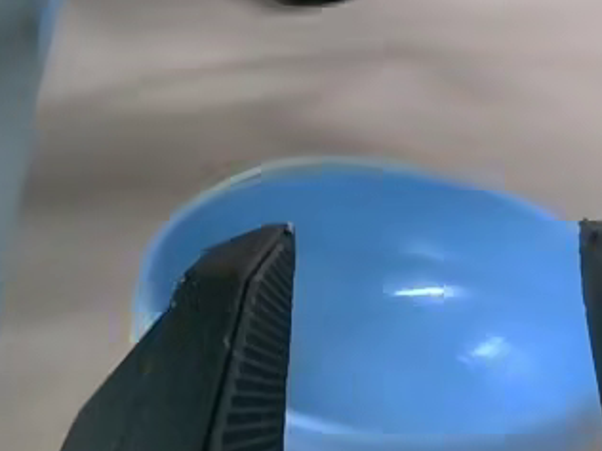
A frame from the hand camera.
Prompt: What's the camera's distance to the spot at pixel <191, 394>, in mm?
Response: About 68 mm

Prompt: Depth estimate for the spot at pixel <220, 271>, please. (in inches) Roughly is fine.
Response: About 3 in

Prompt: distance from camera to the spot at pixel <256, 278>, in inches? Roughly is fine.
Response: About 3 in

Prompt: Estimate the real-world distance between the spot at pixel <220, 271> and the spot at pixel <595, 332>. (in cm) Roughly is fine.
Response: About 5 cm

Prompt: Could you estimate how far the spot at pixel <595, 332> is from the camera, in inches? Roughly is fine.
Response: About 4 in

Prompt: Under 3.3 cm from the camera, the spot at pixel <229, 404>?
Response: No

